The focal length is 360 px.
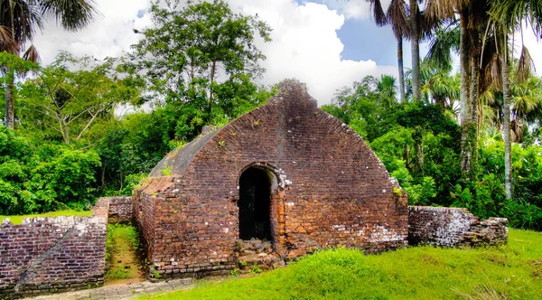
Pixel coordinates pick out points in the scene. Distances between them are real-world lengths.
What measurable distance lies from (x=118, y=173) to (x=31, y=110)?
553cm

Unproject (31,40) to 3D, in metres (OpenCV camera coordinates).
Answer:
(-11.29, -5.17, 16.75)

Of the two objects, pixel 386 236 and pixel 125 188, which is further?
pixel 125 188

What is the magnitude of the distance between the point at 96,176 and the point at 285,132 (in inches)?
530

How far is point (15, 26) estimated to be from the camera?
1605cm

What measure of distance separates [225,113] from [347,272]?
14401 mm

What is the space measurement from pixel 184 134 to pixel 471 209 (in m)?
13.2

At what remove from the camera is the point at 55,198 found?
521 inches

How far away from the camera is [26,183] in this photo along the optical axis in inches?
484

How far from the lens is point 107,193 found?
16953 millimetres

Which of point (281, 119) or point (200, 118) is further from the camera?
point (200, 118)

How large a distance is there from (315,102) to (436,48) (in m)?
12.5

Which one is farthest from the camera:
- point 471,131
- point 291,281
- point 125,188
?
point 125,188

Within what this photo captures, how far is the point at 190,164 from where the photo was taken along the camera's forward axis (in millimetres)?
7266

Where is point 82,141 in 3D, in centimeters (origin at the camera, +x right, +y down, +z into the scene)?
(-1030, -47, 1947)

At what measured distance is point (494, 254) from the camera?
7551 mm

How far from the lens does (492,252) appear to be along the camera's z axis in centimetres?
782

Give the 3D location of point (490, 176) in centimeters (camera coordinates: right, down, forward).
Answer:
(816, 99, 1321)

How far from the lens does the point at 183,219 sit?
23.1 feet

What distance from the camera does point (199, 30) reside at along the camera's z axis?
2031 cm

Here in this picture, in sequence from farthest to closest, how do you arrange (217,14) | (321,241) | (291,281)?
(217,14) → (321,241) → (291,281)

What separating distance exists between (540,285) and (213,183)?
242 inches

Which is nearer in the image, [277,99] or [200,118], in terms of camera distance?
[277,99]
